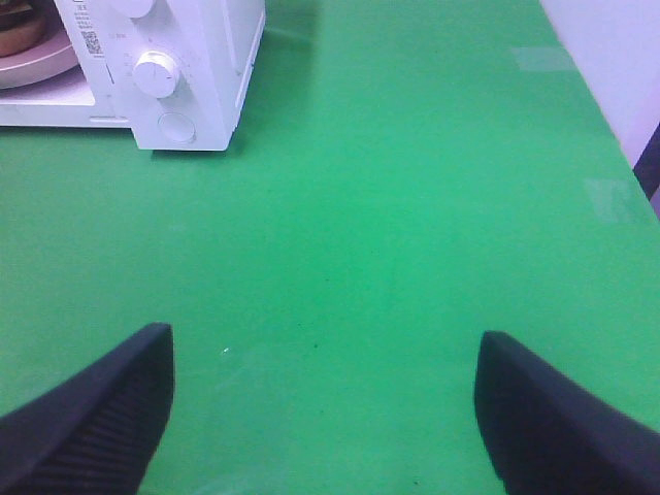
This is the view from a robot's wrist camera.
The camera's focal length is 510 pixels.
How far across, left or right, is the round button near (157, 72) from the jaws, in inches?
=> Close to 5.4 in left.
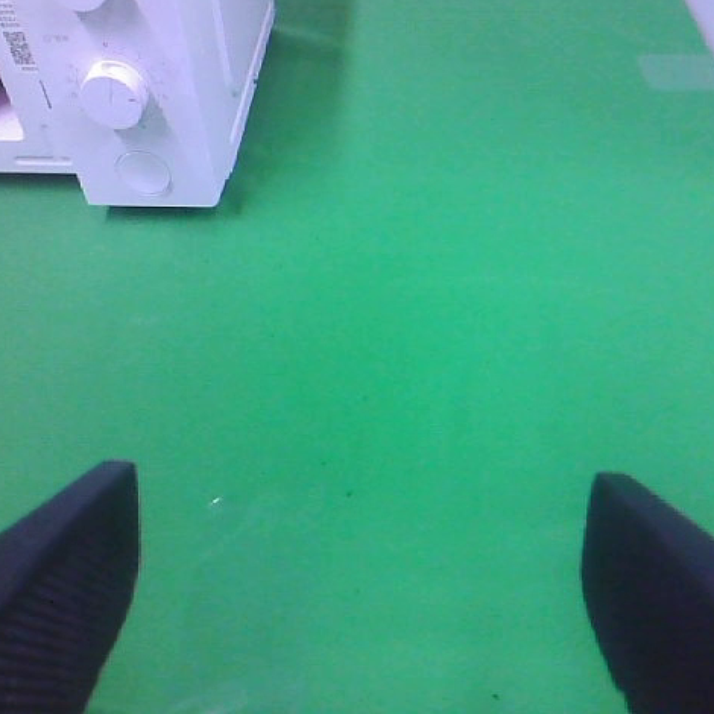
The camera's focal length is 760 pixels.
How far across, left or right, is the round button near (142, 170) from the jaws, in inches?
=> Close to 5.5 in left.
